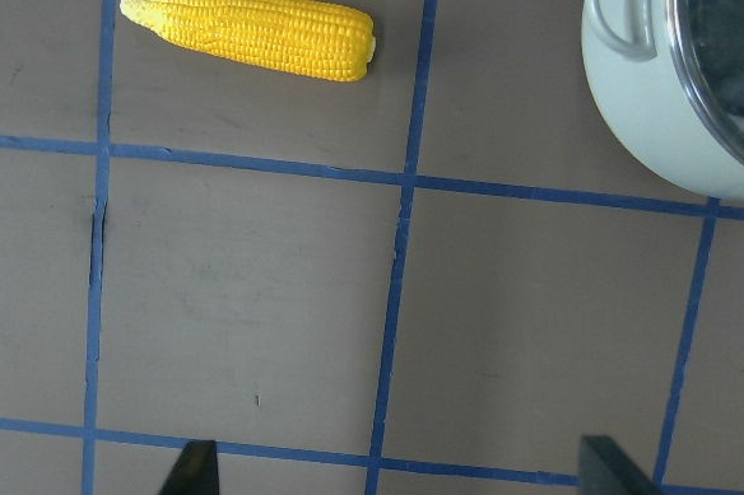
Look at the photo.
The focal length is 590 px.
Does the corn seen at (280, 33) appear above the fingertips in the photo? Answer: Yes.
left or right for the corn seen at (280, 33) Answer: Should be left.
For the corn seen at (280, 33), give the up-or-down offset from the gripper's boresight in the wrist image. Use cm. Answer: The corn seen at (280, 33) is 17.3 centimeters up.
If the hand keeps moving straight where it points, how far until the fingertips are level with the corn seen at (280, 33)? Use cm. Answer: 26.4 centimeters along the approach axis.
